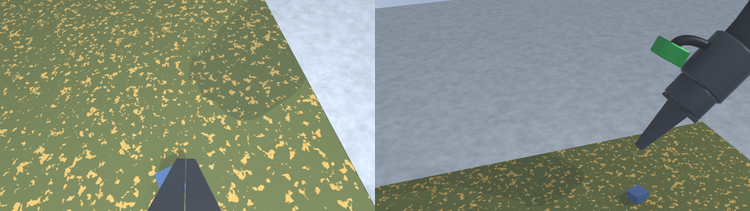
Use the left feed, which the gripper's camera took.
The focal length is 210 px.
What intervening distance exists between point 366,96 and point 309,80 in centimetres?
25.5

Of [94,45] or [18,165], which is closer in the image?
[18,165]

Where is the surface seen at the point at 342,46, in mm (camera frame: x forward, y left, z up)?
(1179, -877, 334)

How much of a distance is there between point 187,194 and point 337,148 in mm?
176

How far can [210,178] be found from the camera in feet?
0.625

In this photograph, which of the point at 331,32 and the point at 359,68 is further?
the point at 331,32

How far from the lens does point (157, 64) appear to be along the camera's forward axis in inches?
10.73

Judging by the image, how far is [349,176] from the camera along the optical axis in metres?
0.181

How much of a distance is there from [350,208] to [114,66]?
0.944 ft

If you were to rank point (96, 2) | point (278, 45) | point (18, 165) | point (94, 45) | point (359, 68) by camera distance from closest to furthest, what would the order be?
1. point (18, 165)
2. point (278, 45)
3. point (94, 45)
4. point (96, 2)
5. point (359, 68)

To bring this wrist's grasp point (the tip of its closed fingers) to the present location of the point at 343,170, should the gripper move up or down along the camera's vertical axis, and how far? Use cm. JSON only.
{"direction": "down", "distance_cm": 2.2}

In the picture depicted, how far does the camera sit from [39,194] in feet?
0.644

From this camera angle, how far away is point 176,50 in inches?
11.16

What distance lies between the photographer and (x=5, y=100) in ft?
0.863

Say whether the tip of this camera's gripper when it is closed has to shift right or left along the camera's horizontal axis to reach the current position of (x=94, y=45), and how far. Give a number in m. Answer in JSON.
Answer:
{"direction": "left", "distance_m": 0.135}

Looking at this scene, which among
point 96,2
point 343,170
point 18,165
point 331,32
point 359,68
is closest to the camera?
point 343,170

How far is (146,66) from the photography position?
10.74 inches

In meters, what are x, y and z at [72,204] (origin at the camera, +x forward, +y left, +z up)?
(0.189, 0.105, -0.090)

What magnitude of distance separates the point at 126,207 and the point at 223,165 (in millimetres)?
95

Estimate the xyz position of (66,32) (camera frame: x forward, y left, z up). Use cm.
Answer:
(32.8, 19.2, 11.6)

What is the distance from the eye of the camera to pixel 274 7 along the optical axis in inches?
55.97

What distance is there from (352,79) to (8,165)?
134.2cm

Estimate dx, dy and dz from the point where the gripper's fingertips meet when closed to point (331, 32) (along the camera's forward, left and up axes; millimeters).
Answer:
(1119, -866, 469)

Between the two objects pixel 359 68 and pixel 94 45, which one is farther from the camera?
pixel 359 68

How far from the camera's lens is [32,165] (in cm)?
21.3

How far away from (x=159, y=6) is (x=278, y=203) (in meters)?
0.323

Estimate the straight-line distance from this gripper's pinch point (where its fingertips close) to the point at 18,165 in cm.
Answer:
19.8
